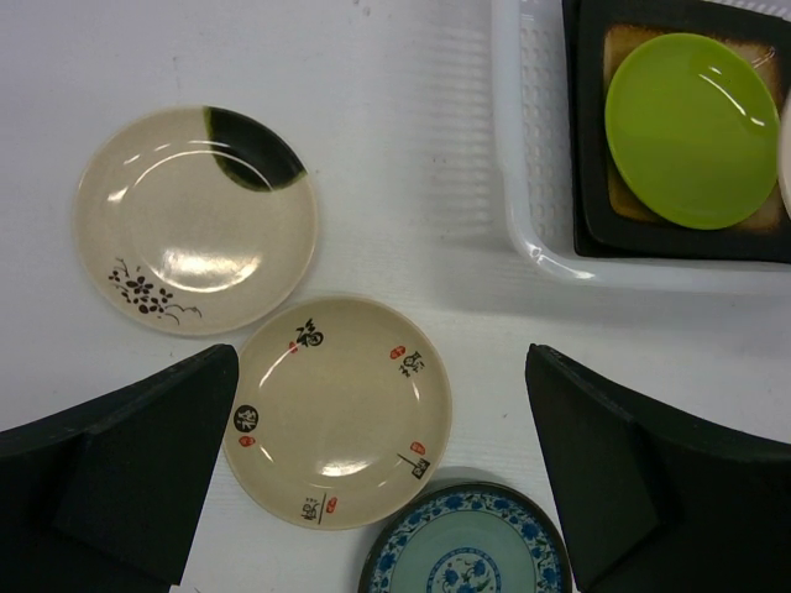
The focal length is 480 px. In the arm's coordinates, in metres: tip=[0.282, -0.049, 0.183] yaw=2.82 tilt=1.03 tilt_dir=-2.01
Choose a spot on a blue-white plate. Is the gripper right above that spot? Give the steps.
Blue-white plate: pixel (465, 544)
Where the gripper would land: (340, 361)
Error right in the image ≈ 0.087 m
Error up in the image ≈ -0.125 m
Image right, in the arm's axes = (cos(yaw), sin(yaw)) = (cos(2.82), sin(2.82)) = (-0.949, 0.316)
Image up, in the arm's axes = (-sin(yaw), cos(yaw)) = (-0.316, -0.949)
Move = error right × image right + error up × image up = 0.087 × (-0.949, 0.316) + (-0.125) × (-0.316, -0.949) = (-0.043, 0.146) m
New position = tip + move = (0.282, -0.049) + (-0.043, 0.146) = (0.239, 0.097) m
Length of the move = √((-0.043)² + 0.146²) = 0.152 m
Lined up (within 0.02 m)? 0.152 ≥ 0.02, so no
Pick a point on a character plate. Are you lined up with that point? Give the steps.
Character plate: pixel (335, 409)
Where the gripper would land: (340, 361)
Error right in the image ≈ -0.002 m
Error up in the image ≈ -0.031 m
Image right, in the arm's axes = (cos(yaw), sin(yaw)) = (cos(2.82), sin(2.82)) = (-0.949, 0.316)
Image up, in the arm's axes = (-sin(yaw), cos(yaw)) = (-0.316, -0.949)
Move = error right × image right + error up × image up = -0.002 × (-0.949, 0.316) + (-0.031) × (-0.316, -0.949) = (0.012, 0.029) m
New position = tip + move = (0.282, -0.049) + (0.012, 0.029) = (0.294, -0.020) m
Length of the move = √(0.012² + 0.029²) = 0.031 m
Lined up (within 0.02 m)? 0.031 ≥ 0.02, so no
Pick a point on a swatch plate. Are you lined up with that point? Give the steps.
Swatch plate: pixel (197, 219)
Where the gripper would land: (340, 361)
Error right in the image ≈ -0.095 m
Error up in the image ≈ 0.094 m
Image right, in the arm's axes = (cos(yaw), sin(yaw)) = (cos(2.82), sin(2.82)) = (-0.949, 0.316)
Image up, in the arm's axes = (-sin(yaw), cos(yaw)) = (-0.316, -0.949)
Move = error right × image right + error up × image up = -0.095 × (-0.949, 0.316) + 0.094 × (-0.316, -0.949) = (0.060, -0.119) m
New position = tip + move = (0.282, -0.049) + (0.060, -0.119) = (0.342, -0.168) m
Length of the move = √(0.060² + (-0.119)²) = 0.133 m
Lined up (within 0.02 m)? 0.133 ≥ 0.02, so no
